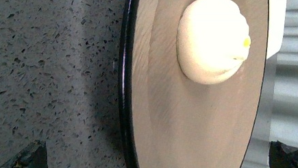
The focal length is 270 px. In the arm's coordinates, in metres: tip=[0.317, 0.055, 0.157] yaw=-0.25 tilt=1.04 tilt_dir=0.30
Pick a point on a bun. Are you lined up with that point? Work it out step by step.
Bun: pixel (212, 39)
Going straight down, the gripper lands at: (132, 146)
Offset right in the picture ≈ 0.074 m
Offset up in the picture ≈ 0.049 m
Picture right, in the arm's axes = (cos(yaw), sin(yaw)) = (cos(-0.25), sin(-0.25)) = (0.969, -0.247)
Picture up, in the arm's axes = (-sin(yaw), cos(yaw)) = (0.247, 0.969)
Move = offset right * picture right + offset up * picture up = 0.074 * (0.969, -0.247) + 0.049 * (0.247, 0.969) = (0.084, 0.029) m
Goal = tip + move = (0.317, 0.055) + (0.084, 0.029) = (0.401, 0.084) m
Distance to move = sqrt(0.084^2 + 0.029^2) = 0.089 m
Lined up (within 0.02 m)? 0.089 >= 0.02, so no
